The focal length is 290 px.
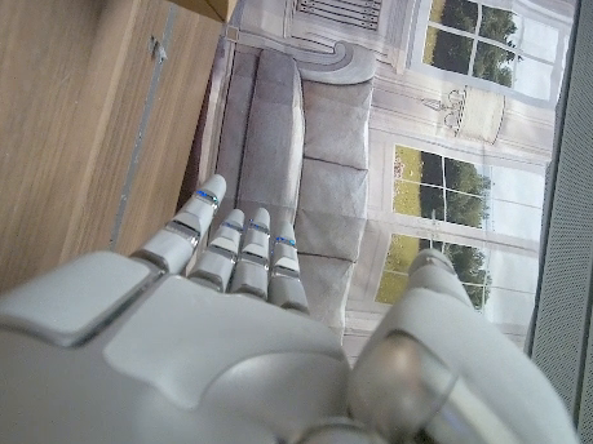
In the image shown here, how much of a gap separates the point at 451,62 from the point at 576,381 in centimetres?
121.6

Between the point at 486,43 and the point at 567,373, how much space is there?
47.01 inches

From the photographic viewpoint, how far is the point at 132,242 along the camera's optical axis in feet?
1.18

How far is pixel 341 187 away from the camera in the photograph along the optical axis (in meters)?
0.59

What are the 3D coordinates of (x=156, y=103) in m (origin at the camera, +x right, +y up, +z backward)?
(-0.164, 0.128, -0.342)

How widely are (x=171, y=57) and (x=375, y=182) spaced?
0.43 meters

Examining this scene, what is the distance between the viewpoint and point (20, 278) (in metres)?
0.18

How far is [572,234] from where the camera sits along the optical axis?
1201 mm

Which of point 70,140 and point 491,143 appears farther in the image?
point 491,143

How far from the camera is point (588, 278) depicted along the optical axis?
1120 millimetres

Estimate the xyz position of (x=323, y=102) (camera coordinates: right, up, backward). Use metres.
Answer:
(0.058, 0.236, -0.622)

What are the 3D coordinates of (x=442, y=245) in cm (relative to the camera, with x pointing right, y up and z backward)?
(32.0, -4.9, -62.6)

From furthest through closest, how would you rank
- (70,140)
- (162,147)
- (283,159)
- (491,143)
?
(491,143)
(283,159)
(162,147)
(70,140)

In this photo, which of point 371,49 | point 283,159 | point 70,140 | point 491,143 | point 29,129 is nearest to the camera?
point 29,129

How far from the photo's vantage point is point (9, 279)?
0.17 metres

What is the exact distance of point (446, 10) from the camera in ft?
2.20

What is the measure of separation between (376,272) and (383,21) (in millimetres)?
514

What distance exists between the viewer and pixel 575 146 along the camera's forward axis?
127.5 cm

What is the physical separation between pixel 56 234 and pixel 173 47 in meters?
0.26

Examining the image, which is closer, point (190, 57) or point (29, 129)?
point (29, 129)

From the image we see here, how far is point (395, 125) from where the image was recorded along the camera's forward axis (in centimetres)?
65.7

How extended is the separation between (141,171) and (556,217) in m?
1.62
